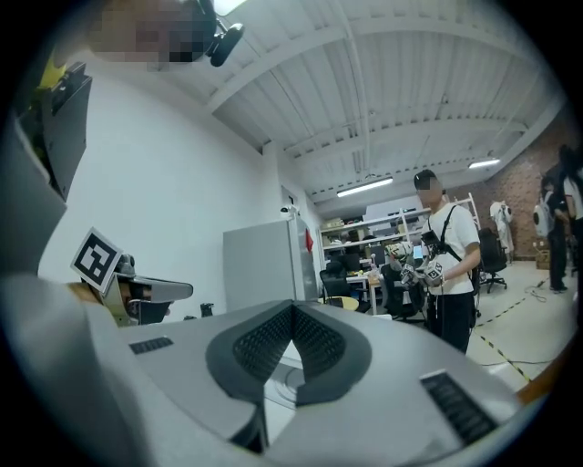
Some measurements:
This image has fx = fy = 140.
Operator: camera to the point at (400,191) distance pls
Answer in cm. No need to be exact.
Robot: around 306 centimetres
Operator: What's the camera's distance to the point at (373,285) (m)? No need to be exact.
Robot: around 1.80 metres
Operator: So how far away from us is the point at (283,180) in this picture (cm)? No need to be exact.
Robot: around 179 centimetres
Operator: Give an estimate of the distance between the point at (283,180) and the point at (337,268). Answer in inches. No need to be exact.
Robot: around 67 inches
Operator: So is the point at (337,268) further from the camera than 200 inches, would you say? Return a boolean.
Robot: false
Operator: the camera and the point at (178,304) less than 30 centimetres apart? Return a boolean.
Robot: false
